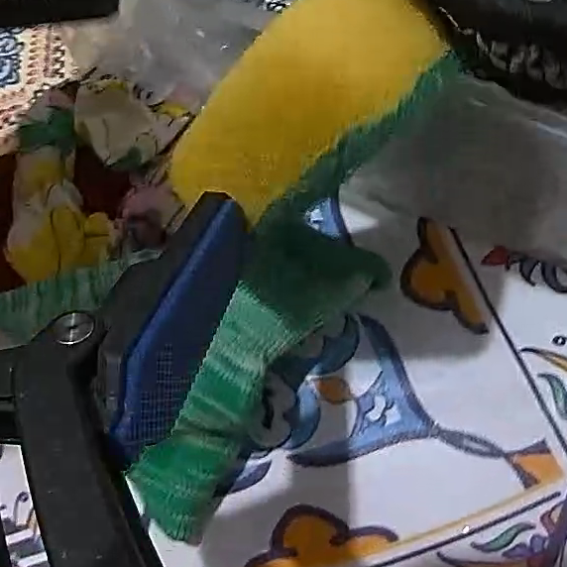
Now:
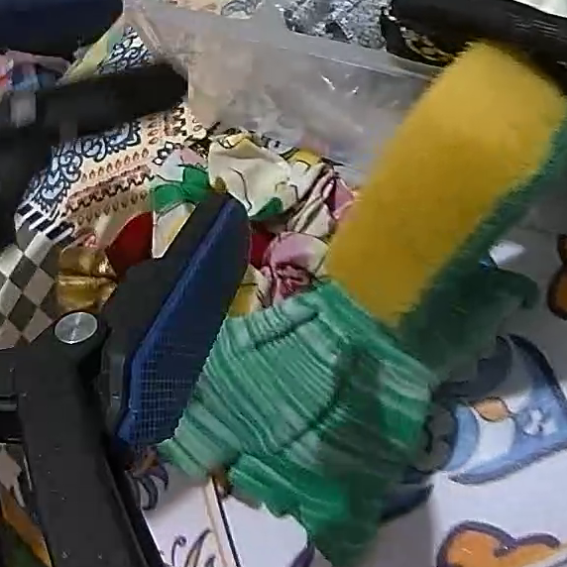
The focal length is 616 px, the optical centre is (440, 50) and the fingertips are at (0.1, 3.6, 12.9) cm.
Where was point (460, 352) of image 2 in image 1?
[303, 327]
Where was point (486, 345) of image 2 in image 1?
[332, 323]
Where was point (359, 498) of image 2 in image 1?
[194, 469]
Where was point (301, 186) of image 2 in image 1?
[162, 139]
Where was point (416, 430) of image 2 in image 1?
[250, 403]
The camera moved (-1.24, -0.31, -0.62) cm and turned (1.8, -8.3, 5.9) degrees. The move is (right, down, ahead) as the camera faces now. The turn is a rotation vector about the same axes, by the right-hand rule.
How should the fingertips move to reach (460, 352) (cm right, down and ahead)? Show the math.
In image 1: (303, 327)
Lens distortion: too large to triangulate
Depth ≈ 15.5 cm
Right of the camera ≈ 0.5 cm
Down from the camera ≈ 8.3 cm
Offset = (right, down, depth) - fingertips = (0.5, 8.3, 15.5) - (0.1, 3.6, 12.9) = (0.4, 4.7, 2.6) cm
Between the fingers? no
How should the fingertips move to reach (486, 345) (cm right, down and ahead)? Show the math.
In image 1: (332, 323)
Lens distortion: too large to triangulate
Depth ≈ 16.3 cm
Right of the camera ≈ 1.3 cm
Down from the camera ≈ 8.5 cm
Offset = (right, down, depth) - fingertips = (1.3, 8.5, 16.3) - (0.1, 3.6, 12.9) = (1.2, 4.9, 3.4) cm
Between the fingers? no
